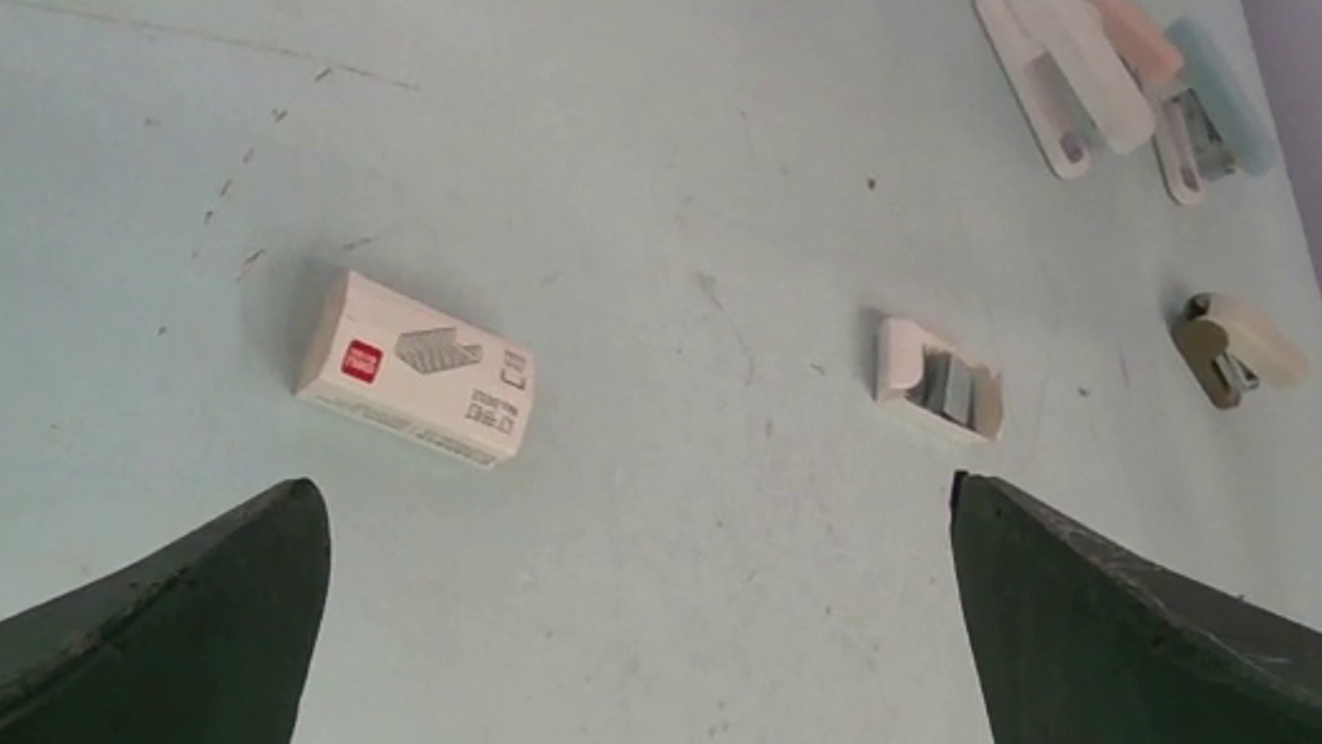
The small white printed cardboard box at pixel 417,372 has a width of 0.032 m.
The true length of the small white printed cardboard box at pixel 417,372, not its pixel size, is 0.057 m.
